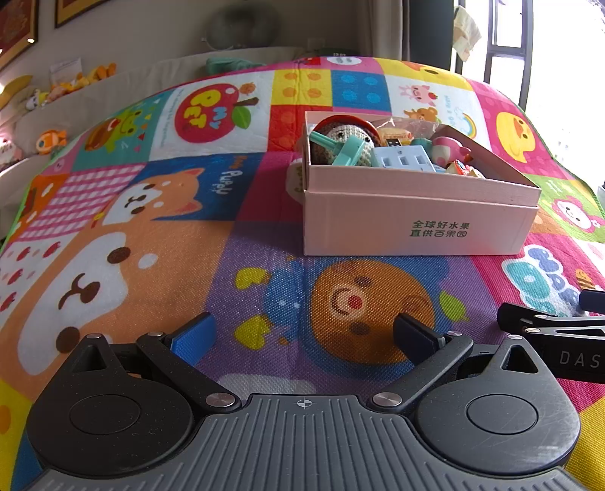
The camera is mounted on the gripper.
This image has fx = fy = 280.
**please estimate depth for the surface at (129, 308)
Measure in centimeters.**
15.7 cm.

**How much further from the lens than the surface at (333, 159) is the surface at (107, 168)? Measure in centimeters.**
17.3 cm.

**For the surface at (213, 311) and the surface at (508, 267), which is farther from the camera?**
The surface at (508, 267).

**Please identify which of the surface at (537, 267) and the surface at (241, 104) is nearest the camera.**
The surface at (537, 267).

